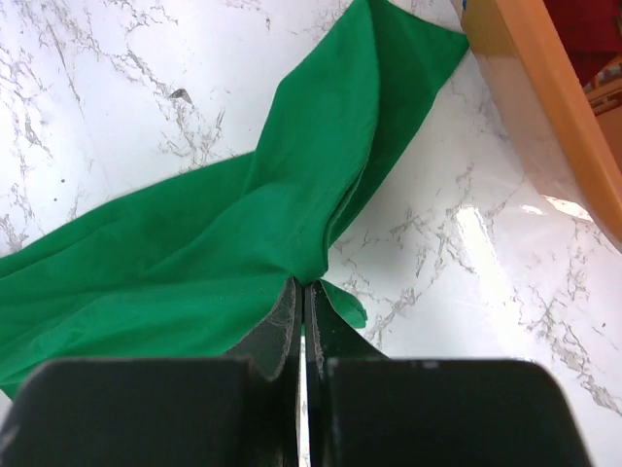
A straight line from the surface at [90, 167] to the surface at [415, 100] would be 0.31 metres long.
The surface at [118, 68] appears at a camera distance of 0.35 metres.
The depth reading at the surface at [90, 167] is 0.37 metres.
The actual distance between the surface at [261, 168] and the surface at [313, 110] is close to 0.06 metres.
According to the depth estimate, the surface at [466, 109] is 0.26 metres from the camera.
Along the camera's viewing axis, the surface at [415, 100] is 0.27 metres out.
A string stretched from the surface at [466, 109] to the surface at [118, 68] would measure 0.30 metres.
